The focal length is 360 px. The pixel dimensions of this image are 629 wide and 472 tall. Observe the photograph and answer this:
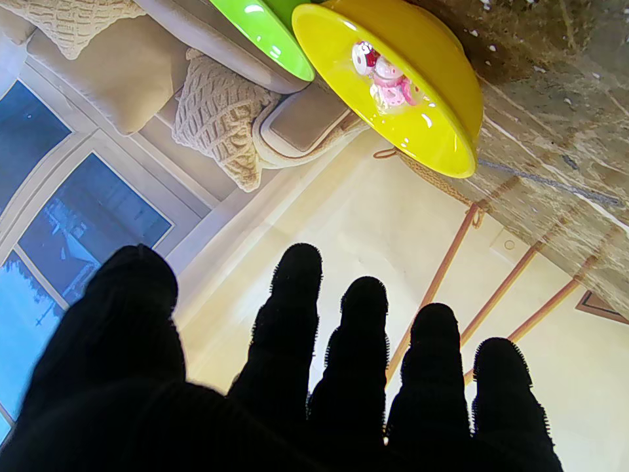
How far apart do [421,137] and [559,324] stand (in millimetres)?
417

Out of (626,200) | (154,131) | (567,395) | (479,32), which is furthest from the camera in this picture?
(154,131)

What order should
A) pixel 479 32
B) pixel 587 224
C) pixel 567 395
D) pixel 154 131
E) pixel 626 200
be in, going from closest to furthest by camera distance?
1. pixel 479 32
2. pixel 626 200
3. pixel 587 224
4. pixel 567 395
5. pixel 154 131

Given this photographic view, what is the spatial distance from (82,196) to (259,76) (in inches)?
14.38

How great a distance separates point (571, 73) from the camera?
0.162 meters

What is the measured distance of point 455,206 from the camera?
565 millimetres

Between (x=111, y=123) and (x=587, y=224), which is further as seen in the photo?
(x=111, y=123)

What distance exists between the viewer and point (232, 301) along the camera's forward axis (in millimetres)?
588

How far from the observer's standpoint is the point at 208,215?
1.917 ft

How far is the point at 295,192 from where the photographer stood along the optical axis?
23.43 inches

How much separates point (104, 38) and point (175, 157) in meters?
0.308

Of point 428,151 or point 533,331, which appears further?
point 533,331

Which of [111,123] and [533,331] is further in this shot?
[111,123]

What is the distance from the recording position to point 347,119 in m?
0.606

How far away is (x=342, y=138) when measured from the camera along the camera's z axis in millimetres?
608

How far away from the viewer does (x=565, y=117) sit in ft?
0.635

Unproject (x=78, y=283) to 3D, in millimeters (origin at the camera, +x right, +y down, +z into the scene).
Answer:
(-384, 77, 586)

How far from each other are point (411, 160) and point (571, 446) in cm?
46.6

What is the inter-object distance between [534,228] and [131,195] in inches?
23.31

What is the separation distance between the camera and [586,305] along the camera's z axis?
1.649ft

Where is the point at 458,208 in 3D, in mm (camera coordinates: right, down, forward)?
(228, -43, 564)

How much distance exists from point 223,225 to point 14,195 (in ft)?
1.307

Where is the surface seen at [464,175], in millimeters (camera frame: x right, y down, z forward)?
(99, -40, 234)
